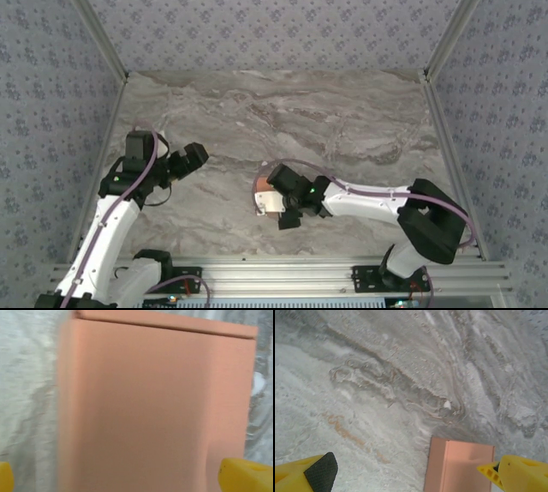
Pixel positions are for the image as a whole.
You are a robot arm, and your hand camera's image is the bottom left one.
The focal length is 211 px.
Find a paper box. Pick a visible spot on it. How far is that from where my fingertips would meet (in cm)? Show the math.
Where the fingertips would meet: at (116, 470), depth ≈ 9.3 cm
Paper box: at (155, 416), depth ≈ 9.7 cm
Ahead = object depth − fingertip depth = 9.7 − 9.3 = 0.4 cm
Right of the fingertips ≈ 1.9 cm
Down from the fingertips ≈ -2.3 cm
Total distance = √(ahead² + right² + down²) = √(0.4² + 1.9² + (-2.3)²) = 3.0 cm
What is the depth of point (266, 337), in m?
0.181
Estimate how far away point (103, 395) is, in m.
0.088
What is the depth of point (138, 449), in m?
0.096
